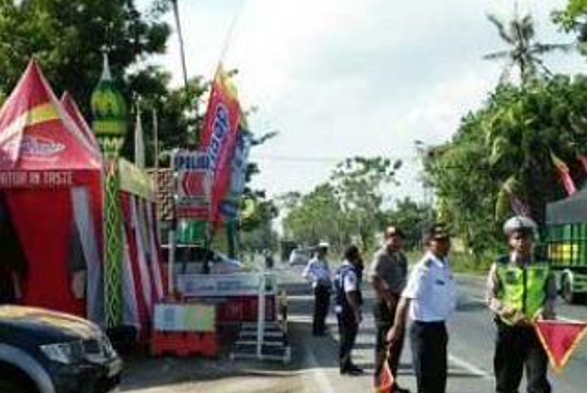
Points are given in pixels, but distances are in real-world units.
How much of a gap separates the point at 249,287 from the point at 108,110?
4.07 meters

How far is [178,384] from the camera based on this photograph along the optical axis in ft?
48.7

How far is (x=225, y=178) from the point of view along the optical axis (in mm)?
21806

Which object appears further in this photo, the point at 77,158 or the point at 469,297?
the point at 469,297

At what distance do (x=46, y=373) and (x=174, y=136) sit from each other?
91.8ft

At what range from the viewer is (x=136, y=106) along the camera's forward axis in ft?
103

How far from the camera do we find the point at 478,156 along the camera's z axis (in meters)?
65.6

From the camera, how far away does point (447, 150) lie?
74.1m

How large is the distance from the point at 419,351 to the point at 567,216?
2555 centimetres

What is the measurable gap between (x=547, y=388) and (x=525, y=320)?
0.60m

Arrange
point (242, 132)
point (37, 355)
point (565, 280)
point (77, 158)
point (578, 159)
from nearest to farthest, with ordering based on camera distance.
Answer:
1. point (37, 355)
2. point (77, 158)
3. point (242, 132)
4. point (565, 280)
5. point (578, 159)

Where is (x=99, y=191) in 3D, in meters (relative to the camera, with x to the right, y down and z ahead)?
(-2.82, -0.09, 17.09)

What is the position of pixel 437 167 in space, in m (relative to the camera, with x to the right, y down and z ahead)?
(9.00, -1.79, 75.57)

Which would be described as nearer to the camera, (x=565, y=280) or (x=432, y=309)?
(x=432, y=309)

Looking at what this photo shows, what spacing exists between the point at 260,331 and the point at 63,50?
1622 centimetres

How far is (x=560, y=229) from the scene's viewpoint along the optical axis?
3519cm

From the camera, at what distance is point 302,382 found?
14743 millimetres

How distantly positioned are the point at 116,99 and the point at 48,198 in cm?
410

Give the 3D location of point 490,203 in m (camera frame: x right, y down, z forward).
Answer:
(10.49, 0.43, 64.50)

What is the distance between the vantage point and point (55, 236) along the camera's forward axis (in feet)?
57.0

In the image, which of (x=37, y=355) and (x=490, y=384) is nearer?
(x=37, y=355)

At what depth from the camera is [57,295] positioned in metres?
17.5

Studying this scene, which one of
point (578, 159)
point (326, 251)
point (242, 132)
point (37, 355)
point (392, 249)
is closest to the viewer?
point (37, 355)
